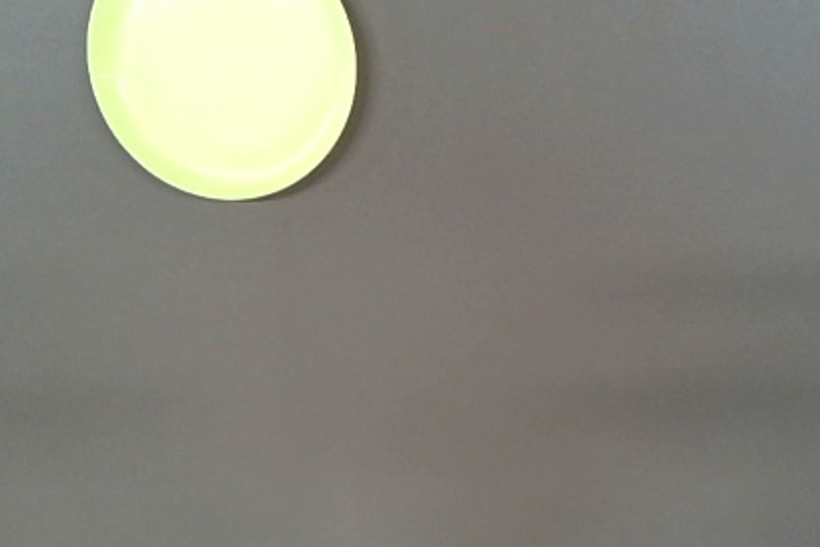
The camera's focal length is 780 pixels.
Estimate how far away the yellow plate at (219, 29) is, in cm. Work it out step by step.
Actual size ≈ 18.5 cm
Edge pixels: (89, 58), (355, 58)
Size in pixels = 355 - 89 = 266 px
Depth = focal length · actual size / size in pixels = 780 · 18.5 / 266 = 54.2 cm
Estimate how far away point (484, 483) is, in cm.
64.8
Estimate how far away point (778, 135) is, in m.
0.559
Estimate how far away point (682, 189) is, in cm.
57.1
